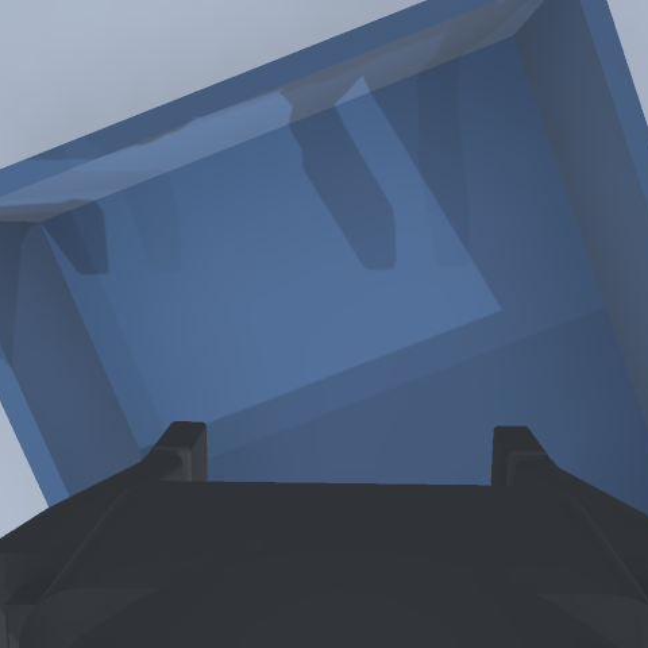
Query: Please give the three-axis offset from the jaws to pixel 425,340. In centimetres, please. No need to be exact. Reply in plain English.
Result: It needs 2 cm right, 2 cm up and 3 cm forward.
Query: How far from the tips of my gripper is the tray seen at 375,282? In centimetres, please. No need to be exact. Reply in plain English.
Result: That's about 5 cm.
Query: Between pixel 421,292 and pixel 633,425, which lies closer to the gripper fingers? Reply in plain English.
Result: The closer one is pixel 421,292.
